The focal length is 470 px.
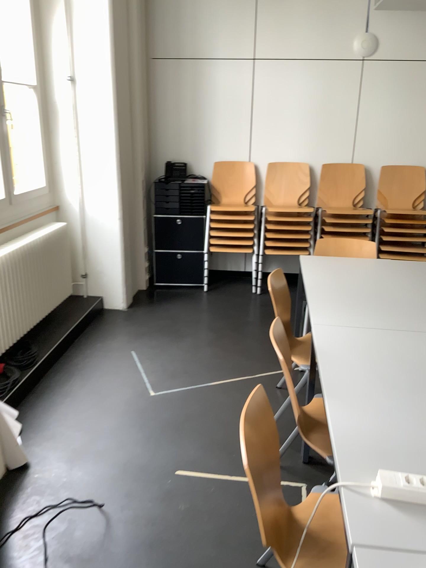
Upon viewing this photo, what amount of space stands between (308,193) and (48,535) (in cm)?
370

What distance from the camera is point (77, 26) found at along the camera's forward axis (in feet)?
11.5

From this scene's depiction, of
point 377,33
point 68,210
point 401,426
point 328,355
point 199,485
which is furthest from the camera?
point 377,33

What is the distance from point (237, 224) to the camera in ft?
14.5

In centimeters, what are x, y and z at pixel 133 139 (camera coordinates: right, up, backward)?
(-72, 126, -434)

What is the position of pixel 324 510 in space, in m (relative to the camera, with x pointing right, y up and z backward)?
(0.36, -0.74, -1.51)

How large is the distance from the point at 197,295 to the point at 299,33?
8.51 ft

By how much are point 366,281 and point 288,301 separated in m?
0.47

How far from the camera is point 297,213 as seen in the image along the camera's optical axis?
4348 mm

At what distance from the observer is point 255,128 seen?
4633mm

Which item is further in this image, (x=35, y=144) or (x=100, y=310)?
(x=100, y=310)

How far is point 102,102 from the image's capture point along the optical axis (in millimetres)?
3654

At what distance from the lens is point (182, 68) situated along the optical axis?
4535mm

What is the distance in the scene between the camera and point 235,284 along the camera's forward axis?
15.9 feet

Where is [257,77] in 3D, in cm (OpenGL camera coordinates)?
(43, 189, -449)

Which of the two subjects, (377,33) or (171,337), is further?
(377,33)

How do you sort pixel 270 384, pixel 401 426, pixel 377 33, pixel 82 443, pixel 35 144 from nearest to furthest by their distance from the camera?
pixel 401 426 → pixel 82 443 → pixel 270 384 → pixel 35 144 → pixel 377 33

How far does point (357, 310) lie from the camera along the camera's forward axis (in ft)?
7.59

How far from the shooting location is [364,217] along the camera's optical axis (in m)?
4.47

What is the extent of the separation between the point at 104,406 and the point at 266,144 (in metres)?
3.05

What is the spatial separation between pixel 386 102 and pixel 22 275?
3567mm

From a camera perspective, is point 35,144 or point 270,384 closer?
point 270,384

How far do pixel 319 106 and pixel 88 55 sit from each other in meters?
2.17
